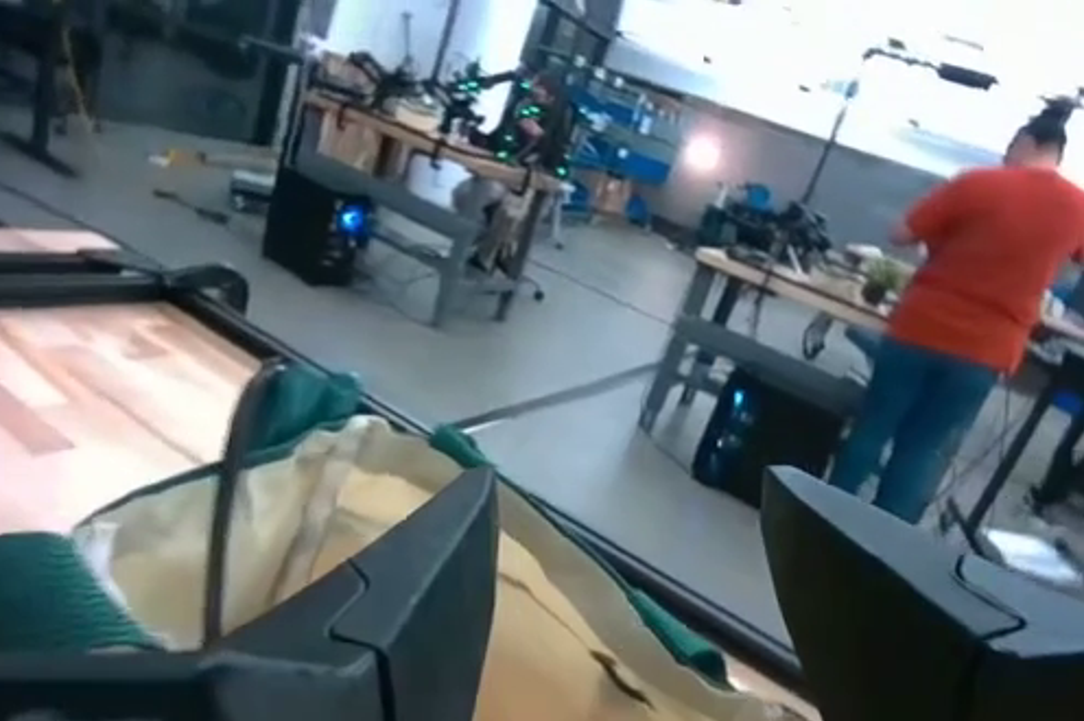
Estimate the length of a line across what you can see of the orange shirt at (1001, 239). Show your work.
Real size ~ 62.0 cm
Edge pixels: (966, 358), (1024, 166)
Apparent size = sqrt((1024 - 966)**2 + (358 - 166)**2) = 201 px
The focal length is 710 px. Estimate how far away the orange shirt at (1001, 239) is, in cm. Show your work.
Distance from the camera = focal length * real size / apparent size = 710 * 62.0 / 201 = 219.0 cm
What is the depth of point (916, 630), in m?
0.067
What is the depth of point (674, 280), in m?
5.147
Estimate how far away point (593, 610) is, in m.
0.224
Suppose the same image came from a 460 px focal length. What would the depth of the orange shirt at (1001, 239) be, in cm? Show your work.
Distance from the camera = focal length * real size / apparent size = 460 * 62.0 / 201 = 141.9 cm
